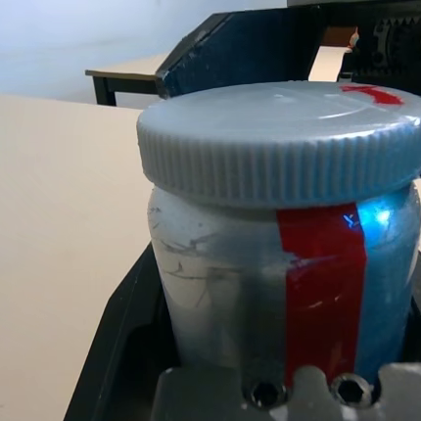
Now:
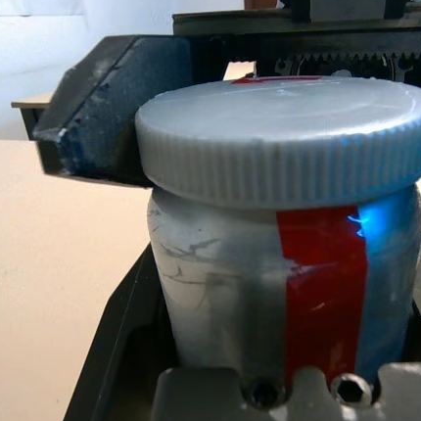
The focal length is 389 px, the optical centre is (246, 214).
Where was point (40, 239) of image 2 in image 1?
[105, 194]
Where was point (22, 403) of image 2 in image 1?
[83, 329]
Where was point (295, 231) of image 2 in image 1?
moved
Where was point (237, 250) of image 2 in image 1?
moved
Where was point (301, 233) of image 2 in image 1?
moved
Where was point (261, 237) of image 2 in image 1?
moved
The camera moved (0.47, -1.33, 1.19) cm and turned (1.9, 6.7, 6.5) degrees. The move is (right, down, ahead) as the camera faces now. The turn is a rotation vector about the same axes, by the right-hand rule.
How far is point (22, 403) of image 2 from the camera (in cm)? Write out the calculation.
Same point in image 1: (83, 329)
Lens distortion: small
With the camera's turn undone = (83, 329) rotated by (-1.9, -6.7, -6.5) degrees = (41, 372)
Parallax in y = 372 − 403 = -31 px
Pixels from centre = 372 − 214 = 158 px
Depth = (focal length × move down − pixels from centre × move ahead) ÷ parallax = (389 × (-1.33) − 158 × 1.19) ÷ (-31) = (-517.37 − 188.02) ÷ (-31) = -705.39 ÷ (-31) = 22.8 cm
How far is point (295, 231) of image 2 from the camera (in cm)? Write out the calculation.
Same point in image 1: it moved, so can't triangulate
Depth by eye ≈ 6.4 cm
